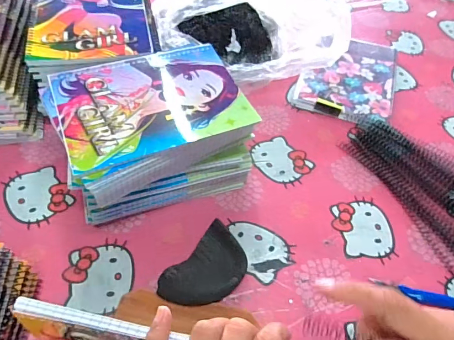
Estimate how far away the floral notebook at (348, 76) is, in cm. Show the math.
Opposite edges: (287, 92), (394, 92)
Real size ≈ 18.3 cm
Size in pixels = 394 − 287 = 107 px
Focal length ≈ 380 px
Depth = focal length × real size ÷ size in pixels = 380 × 18.3 ÷ 107 = 65.0 cm
